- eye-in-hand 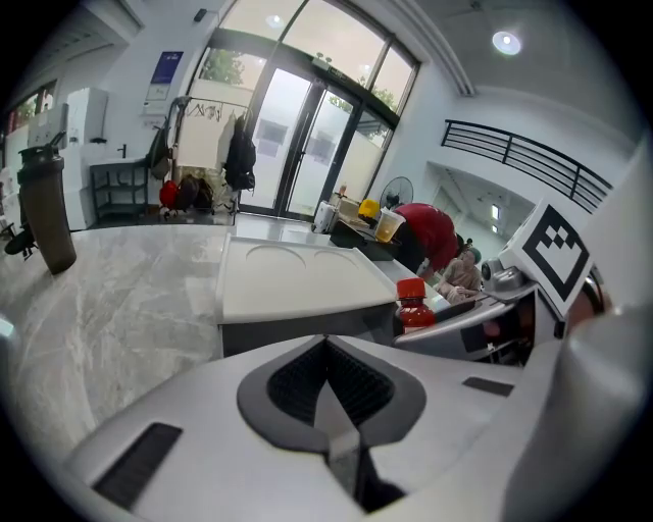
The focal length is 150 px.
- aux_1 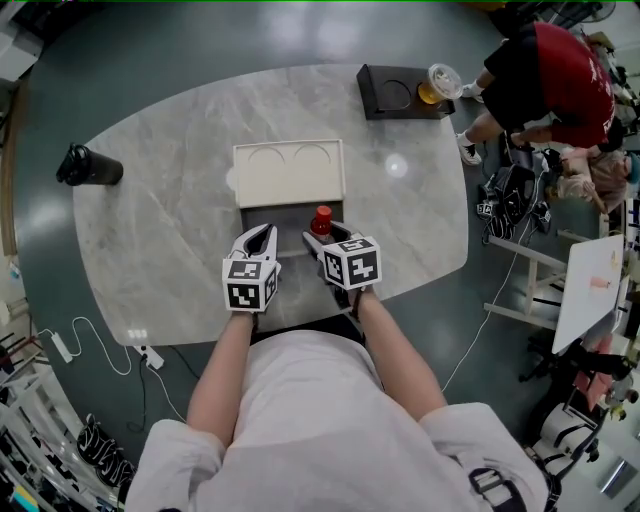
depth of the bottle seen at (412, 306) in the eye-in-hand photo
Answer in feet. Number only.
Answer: 0.5
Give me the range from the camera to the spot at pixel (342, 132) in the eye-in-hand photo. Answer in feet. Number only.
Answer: 7.4
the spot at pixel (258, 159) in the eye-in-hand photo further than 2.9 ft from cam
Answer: yes
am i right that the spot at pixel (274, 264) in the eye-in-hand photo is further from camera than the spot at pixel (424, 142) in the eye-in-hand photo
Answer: no
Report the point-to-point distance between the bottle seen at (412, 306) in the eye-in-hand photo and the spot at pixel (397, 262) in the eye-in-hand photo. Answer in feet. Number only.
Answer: 1.7
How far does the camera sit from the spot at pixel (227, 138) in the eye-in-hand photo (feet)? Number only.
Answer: 4.5
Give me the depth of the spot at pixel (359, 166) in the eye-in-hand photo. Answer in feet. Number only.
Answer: 9.1
